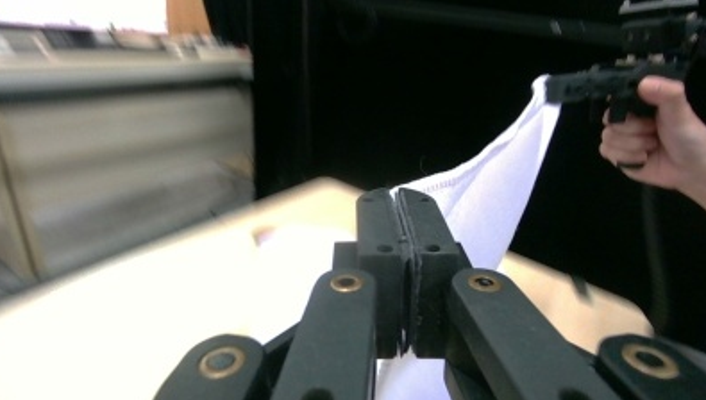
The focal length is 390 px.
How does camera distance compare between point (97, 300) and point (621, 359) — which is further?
point (97, 300)

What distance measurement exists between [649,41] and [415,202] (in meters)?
0.40

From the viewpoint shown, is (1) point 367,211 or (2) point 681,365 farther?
(1) point 367,211

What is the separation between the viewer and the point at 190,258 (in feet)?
1.97

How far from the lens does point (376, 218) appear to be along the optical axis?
9.5cm

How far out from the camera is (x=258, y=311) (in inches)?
20.14

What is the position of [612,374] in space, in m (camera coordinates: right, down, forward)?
(0.034, 0.023, 0.051)

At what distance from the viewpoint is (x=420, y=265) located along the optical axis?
0.08 metres

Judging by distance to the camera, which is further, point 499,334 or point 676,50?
point 676,50

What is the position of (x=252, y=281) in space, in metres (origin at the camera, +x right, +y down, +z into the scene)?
(-0.145, 0.118, 0.566)

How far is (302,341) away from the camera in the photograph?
0.06 meters

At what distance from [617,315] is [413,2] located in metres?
0.79

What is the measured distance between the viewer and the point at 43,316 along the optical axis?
464mm

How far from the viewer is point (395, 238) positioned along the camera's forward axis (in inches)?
3.42

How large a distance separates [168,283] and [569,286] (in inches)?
24.69

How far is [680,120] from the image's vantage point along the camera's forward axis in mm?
354

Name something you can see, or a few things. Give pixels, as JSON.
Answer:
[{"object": "towel", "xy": [490, 197]}]

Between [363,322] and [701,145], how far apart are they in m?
0.45
